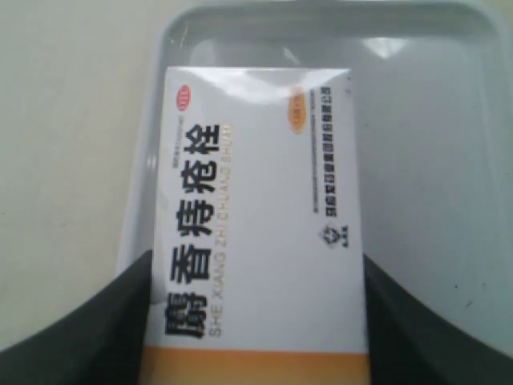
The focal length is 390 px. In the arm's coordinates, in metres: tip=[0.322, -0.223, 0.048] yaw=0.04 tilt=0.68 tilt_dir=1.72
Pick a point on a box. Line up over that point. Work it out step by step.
Box: pixel (256, 201)
Going straight down, the gripper lands at: (271, 289)
Gap right in the image ≈ 0.002 m
Gap up in the image ≈ 0.017 m
Image right, in the arm's axes = (cos(yaw), sin(yaw)) = (cos(0.04), sin(0.04)) = (0.999, 0.040)
Image up, in the arm's axes = (-sin(yaw), cos(yaw)) = (-0.040, 0.999)
Move = gap right * image right + gap up * image up = 0.002 * (0.999, 0.040) + 0.017 * (-0.040, 0.999) = (0.001, 0.017) m
Target = tip + move = (0.322, -0.223) + (0.001, 0.017) = (0.323, -0.206) m
Distance to move = sqrt(0.001^2 + 0.017^2) = 0.017 m
Lined up before moving (within 0.02 m)? 0.017 < 0.02, so yes
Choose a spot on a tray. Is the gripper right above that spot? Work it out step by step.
Tray: pixel (433, 120)
Going straight down, the gripper lands at: (271, 289)
Gap right in the image ≈ 0.083 m
Gap up in the image ≈ 0.082 m
Image right, in the arm's axes = (cos(yaw), sin(yaw)) = (cos(0.04), sin(0.04)) = (0.999, 0.040)
Image up, in the arm's axes = (-sin(yaw), cos(yaw)) = (-0.040, 0.999)
Move = gap right * image right + gap up * image up = 0.083 * (0.999, 0.040) + 0.082 * (-0.040, 0.999) = (0.080, 0.085) m
Target = tip + move = (0.322, -0.223) + (0.080, 0.085) = (0.402, -0.138) m
Distance to move = sqrt(0.080^2 + 0.085^2) = 0.117 m
Lined up (within 0.02 m)? 0.117 >= 0.02, so no
